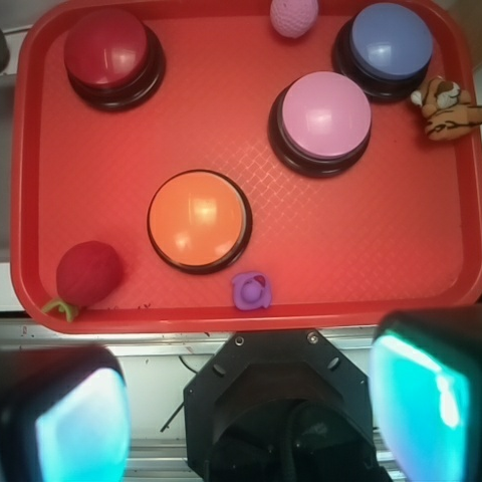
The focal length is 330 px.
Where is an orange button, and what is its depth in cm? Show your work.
Position in the image: (198, 220)
Edges: (147, 221), (251, 221)
Span in pixels = 251 - 147 = 104 px
True span ≈ 8.1 cm
Depth = focal length * true span / span in pixels = 330 * 8.1 / 104 = 25.7 cm
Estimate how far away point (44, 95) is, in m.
0.295
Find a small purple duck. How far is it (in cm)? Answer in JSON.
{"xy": [249, 291], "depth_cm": 26.6}
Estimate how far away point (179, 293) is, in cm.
28.3
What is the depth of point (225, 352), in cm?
26.4
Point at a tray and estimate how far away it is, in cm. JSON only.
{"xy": [389, 272], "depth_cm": 28.6}
